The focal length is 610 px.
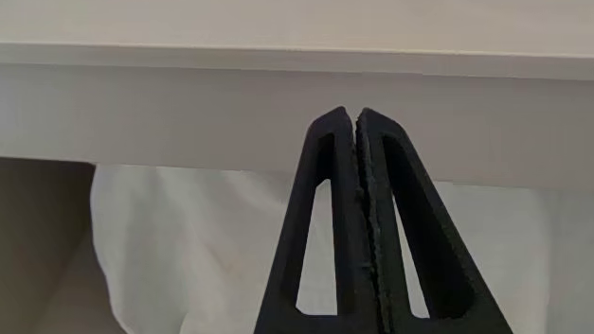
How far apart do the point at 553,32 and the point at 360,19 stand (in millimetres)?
100

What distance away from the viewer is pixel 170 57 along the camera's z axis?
330mm

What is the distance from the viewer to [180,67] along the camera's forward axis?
13.15 inches

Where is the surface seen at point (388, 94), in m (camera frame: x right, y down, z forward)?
(0.049, -0.039, 0.328)

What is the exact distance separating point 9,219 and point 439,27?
0.595 meters

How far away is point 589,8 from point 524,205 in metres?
0.216

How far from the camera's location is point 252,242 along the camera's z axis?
59.6 centimetres

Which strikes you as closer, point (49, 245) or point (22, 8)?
point (22, 8)

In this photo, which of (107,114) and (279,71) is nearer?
(279,71)

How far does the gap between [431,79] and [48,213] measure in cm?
63.1

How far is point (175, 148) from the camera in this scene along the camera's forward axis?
38.6cm

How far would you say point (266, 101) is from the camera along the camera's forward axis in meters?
0.344

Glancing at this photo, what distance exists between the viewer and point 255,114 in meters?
0.353

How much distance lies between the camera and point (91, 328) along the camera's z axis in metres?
0.770

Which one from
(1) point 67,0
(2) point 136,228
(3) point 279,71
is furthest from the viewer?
(2) point 136,228

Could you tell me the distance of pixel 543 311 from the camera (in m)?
0.552

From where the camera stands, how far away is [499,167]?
14.12 inches

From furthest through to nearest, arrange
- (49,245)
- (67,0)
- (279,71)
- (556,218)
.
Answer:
(49,245) → (556,218) → (67,0) → (279,71)

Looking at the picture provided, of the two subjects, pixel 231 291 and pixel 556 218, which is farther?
pixel 231 291

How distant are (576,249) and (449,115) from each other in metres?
0.305

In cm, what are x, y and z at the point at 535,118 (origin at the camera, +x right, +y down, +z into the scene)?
(12.8, -2.6, 32.7)

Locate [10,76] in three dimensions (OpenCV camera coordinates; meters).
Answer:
(-0.170, -0.054, 0.361)

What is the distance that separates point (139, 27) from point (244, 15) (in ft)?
0.193
